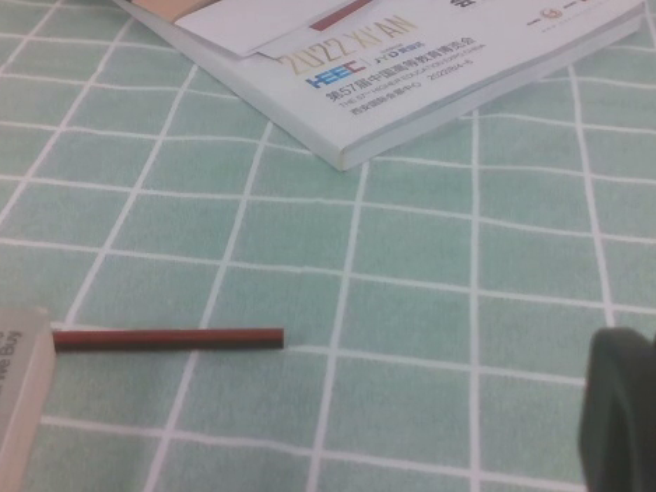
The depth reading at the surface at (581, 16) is 0.461 m.
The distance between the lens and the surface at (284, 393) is 0.278 m.
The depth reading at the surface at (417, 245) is 0.335 m.
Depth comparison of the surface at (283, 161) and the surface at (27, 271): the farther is the surface at (283, 161).
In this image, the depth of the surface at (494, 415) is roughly 0.273 m.
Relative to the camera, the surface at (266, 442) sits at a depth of 0.264 m.
